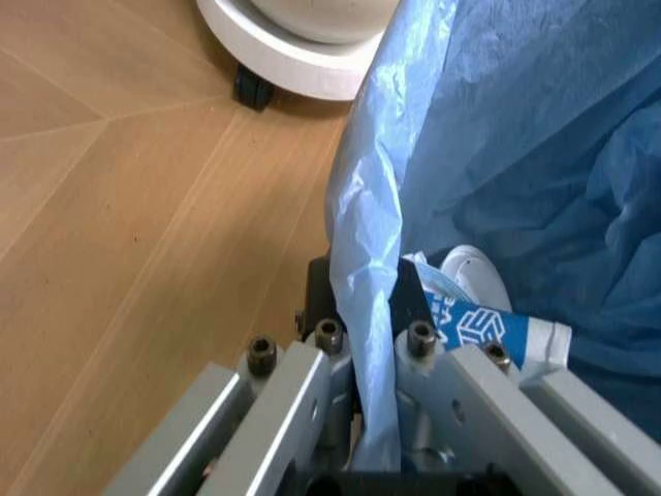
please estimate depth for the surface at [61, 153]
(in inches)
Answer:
17.5
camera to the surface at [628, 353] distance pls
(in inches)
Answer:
7.7
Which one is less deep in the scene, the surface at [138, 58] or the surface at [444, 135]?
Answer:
surface at [444, 135]
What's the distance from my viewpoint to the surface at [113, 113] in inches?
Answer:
18.7
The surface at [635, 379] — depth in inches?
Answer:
7.7
